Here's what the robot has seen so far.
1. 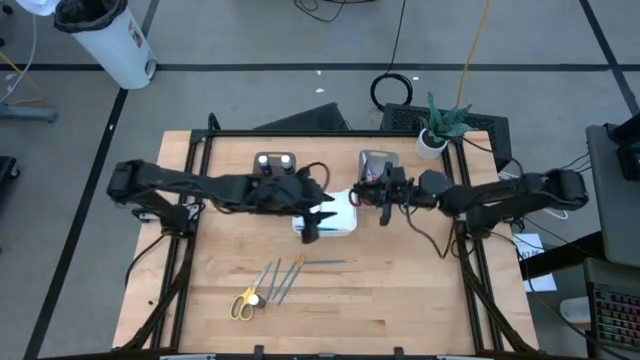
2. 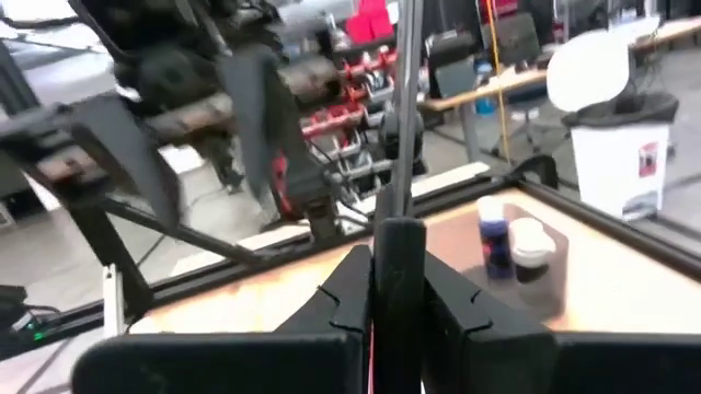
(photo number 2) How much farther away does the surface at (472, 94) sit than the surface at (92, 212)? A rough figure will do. 1.58m
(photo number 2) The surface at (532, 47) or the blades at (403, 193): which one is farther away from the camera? the surface at (532, 47)
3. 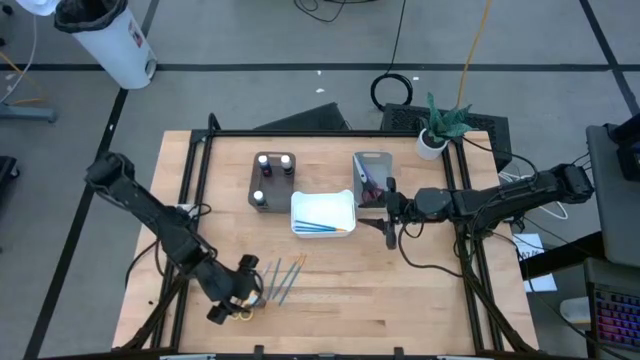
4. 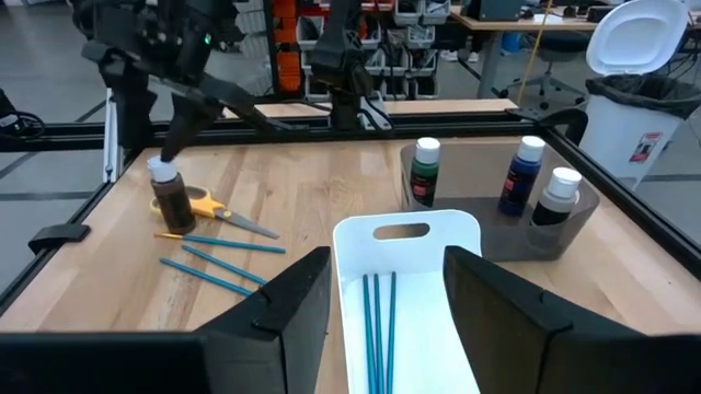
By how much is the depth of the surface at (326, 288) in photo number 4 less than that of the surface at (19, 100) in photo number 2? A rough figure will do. 0.41m
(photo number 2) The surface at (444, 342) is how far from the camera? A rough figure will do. 0.07m
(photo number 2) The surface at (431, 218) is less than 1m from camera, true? yes
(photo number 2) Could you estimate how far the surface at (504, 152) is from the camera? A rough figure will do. 3.08m
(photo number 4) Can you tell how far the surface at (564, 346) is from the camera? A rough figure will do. 0.05m
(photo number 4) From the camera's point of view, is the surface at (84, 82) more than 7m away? no
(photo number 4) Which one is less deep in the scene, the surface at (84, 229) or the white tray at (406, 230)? the white tray at (406, 230)
